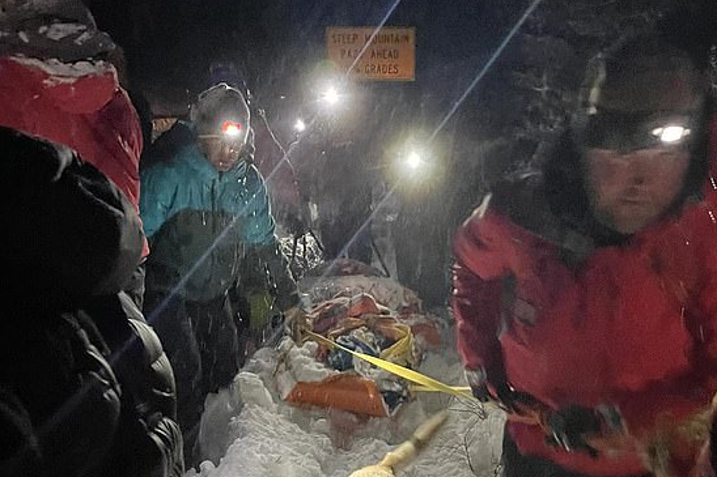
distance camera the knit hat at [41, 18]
In camera coordinates, the knit hat at [41, 18] has a depth of 1.6 m.

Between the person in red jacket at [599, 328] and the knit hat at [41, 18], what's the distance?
The Euclidean distance from the person in red jacket at [599, 328] to the knit hat at [41, 18] measures 1.4 m.

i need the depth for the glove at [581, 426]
The distance between the lens and the glove at [581, 426] is 1.7 m.

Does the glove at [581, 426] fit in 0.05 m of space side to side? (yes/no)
No

